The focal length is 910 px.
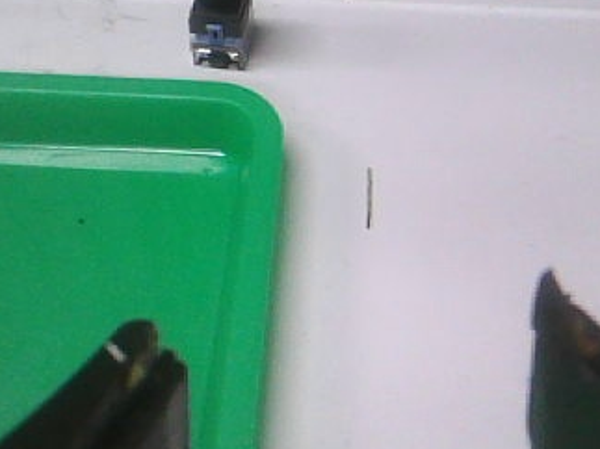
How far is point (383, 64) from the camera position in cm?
51.0

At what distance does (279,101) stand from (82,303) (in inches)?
6.01

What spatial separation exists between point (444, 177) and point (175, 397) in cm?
36.2

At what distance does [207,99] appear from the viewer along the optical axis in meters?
0.45

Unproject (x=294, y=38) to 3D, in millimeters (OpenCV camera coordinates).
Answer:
(-3, -108, 522)

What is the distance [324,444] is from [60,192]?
0.18 metres

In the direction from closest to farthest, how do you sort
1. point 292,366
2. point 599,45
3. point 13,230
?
point 292,366, point 13,230, point 599,45

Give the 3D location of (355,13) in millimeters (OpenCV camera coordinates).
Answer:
(33, -126, 536)

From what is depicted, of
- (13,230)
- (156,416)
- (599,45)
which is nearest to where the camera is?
(156,416)

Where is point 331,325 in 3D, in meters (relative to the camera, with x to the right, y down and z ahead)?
(0.014, 0.044, 0.409)

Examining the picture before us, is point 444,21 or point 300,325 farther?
point 444,21

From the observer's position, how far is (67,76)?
0.46 meters

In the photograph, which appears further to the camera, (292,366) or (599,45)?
(599,45)

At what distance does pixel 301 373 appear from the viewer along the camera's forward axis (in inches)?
15.59

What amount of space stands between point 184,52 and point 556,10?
22.3cm

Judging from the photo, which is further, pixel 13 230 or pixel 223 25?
pixel 223 25

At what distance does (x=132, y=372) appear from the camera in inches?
3.87

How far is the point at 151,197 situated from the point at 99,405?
1.196 feet

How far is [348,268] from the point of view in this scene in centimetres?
42.8

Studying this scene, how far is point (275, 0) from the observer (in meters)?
0.54

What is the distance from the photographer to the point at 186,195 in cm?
45.2

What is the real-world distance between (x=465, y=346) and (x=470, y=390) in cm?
2.1

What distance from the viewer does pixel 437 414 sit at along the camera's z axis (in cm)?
38.5
